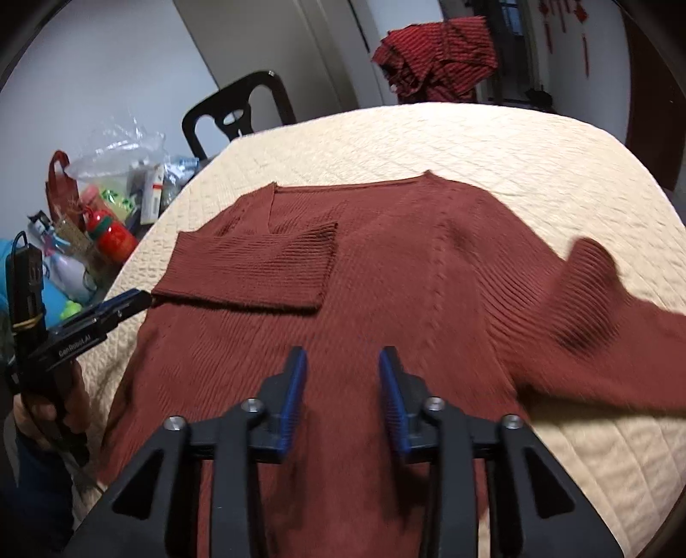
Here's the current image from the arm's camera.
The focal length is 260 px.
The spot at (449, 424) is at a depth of 6.4 centimeters.
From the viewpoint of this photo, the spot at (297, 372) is 9.6 centimeters away.
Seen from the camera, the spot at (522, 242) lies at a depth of 14.6 centimeters.
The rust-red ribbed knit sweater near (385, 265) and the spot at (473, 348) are 8.1 centimeters apart.
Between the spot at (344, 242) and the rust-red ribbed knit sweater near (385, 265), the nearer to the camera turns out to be the rust-red ribbed knit sweater near (385, 265).
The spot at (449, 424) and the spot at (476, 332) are 7.3 centimeters apart.
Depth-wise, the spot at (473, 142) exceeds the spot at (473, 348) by 13.6 centimeters.
